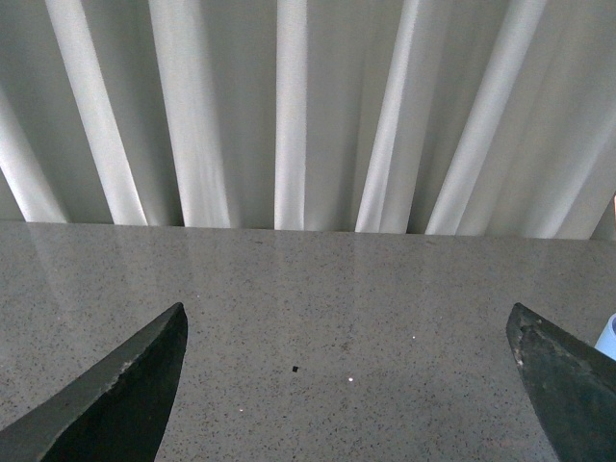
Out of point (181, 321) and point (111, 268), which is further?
point (111, 268)

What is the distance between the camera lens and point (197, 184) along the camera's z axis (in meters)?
0.60

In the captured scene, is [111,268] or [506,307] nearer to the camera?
[506,307]

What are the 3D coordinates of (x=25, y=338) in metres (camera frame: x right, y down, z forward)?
(-0.323, 0.116, 0.435)

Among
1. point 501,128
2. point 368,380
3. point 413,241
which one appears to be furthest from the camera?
point 413,241

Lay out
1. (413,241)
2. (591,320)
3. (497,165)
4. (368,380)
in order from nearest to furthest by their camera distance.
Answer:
(368,380), (591,320), (497,165), (413,241)

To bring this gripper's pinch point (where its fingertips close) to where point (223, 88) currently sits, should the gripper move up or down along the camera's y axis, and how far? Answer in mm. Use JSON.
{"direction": "up", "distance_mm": 227}

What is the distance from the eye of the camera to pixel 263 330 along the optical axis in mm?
454

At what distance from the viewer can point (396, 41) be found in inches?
18.39

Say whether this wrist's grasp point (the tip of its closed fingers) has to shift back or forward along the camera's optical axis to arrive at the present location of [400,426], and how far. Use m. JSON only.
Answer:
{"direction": "forward", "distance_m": 0.253}

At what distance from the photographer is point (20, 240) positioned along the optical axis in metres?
0.61

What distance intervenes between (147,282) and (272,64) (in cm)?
34.5

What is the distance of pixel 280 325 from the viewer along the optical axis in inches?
18.13

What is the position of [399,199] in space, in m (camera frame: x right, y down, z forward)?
(0.148, -0.059, 0.615)

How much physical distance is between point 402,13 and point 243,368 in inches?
17.35

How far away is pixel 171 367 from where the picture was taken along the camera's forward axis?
0.09 meters

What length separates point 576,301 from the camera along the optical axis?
513 mm

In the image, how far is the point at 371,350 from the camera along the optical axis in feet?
1.41

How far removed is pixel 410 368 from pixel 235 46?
1.499 ft

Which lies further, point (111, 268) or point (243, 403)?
point (111, 268)

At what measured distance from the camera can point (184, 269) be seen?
55.2 cm

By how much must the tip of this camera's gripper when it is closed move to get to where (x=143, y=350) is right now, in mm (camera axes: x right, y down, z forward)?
(-42, 2, -24)

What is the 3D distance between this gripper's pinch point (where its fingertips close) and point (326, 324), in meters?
0.37

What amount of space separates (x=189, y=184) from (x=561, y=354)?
588 mm

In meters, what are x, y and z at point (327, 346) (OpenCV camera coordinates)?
(0.023, 0.125, 0.434)

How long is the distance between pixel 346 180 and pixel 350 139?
72 mm

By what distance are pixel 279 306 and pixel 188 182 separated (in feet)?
0.85
